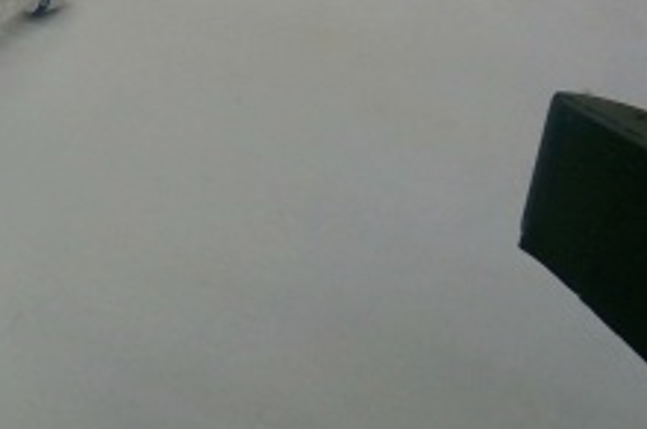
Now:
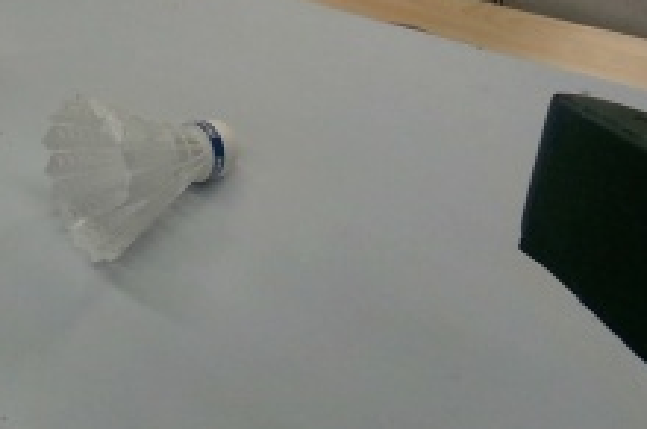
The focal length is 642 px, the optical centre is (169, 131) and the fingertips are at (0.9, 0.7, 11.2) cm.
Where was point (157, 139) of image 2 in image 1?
out of view
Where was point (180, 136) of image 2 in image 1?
out of view
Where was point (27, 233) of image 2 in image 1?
out of view
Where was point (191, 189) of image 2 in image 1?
[25, 17]
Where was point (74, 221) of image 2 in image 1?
out of view
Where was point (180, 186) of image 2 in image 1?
[11, 10]
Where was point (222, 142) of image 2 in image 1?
out of view
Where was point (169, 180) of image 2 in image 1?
out of view
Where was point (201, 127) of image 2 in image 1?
out of view
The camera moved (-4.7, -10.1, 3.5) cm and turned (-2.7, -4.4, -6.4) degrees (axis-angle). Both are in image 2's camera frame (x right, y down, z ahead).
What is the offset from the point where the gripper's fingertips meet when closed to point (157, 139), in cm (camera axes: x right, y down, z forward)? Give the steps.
Match in image 1: out of view, so can't triangulate
Estimated depth ~ 24.1 cm
Right of the camera = (x - centre x) * depth / focal length = (157 - 169) * 24.1 / 642 = -0.5 cm
Down from the camera = (y - centre y) * depth / focal length = (139 - 131) * 24.1 / 642 = 0.3 cm
Offset = (right, down, depth) - fingertips = (-0.5, 0.3, 24.1) - (0.9, 0.7, 11.2) = (-1.4, -0.4, 12.9) cm
Would the fingertips close on that exact spot? no
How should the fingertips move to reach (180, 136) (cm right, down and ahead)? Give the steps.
Match in image 1: out of view, so can't triangulate
Estimated depth ~ 26.0 cm
Right of the camera = (x - centre x) * depth / focal length = (180 - 169) * 26.0 / 642 = 0.4 cm
Down from the camera = (y - centre y) * depth / focal length = (136 - 131) * 26.0 / 642 = 0.2 cm
Offset = (right, down, depth) - fingertips = (0.4, 0.2, 26.0) - (0.9, 0.7, 11.2) = (-0.5, -0.5, 14.8) cm
Would the fingertips close on that exact spot? no
